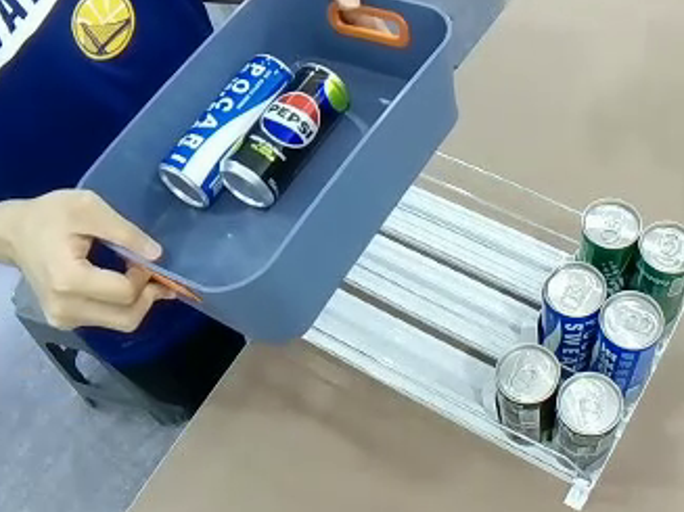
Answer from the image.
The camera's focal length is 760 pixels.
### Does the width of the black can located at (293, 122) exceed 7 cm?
No.

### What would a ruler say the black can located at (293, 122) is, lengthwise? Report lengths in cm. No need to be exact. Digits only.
13

